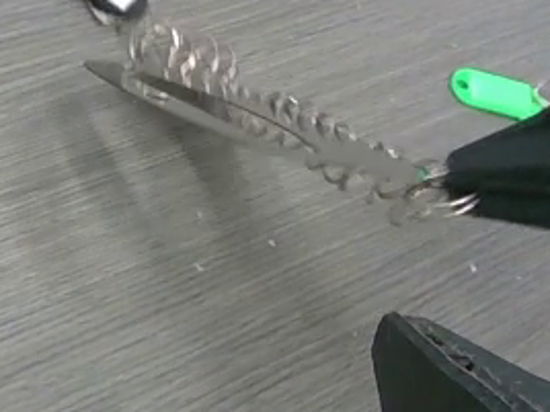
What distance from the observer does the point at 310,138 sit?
27.7cm

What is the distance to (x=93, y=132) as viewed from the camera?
0.33m

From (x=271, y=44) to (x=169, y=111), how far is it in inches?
3.22

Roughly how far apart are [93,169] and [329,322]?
4.50 inches

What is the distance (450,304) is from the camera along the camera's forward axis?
357 mm

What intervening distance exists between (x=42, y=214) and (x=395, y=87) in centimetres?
18.4

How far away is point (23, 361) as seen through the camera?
27.9cm

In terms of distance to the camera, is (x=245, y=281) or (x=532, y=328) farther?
(x=532, y=328)

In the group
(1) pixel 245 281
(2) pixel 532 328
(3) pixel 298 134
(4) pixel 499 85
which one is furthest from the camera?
(4) pixel 499 85

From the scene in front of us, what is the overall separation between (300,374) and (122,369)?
7.1 centimetres

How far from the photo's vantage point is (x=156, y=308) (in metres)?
0.31

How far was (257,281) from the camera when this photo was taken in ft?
1.07

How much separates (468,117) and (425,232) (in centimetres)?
7.3

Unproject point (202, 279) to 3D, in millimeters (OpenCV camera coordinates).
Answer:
(-29, 29, 318)

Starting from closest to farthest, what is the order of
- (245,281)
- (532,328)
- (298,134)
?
(298,134), (245,281), (532,328)

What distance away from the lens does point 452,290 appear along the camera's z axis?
0.36 meters

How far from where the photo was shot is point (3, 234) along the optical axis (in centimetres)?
29.5

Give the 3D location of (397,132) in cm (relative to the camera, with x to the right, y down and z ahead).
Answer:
(5.6, -3.4, 38.8)

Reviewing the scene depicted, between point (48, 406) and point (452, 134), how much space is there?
0.23 meters

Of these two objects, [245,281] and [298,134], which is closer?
[298,134]

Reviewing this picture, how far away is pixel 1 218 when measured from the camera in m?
0.30

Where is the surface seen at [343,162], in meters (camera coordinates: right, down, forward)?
(0.022, -0.014, 0.270)

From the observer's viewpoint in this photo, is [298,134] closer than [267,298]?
Yes
